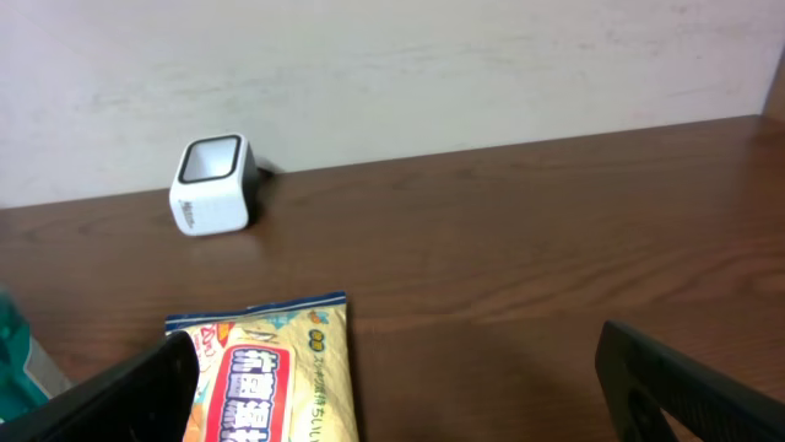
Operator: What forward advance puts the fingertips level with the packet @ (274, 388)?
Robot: 99 millimeters
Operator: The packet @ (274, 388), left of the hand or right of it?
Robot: Left
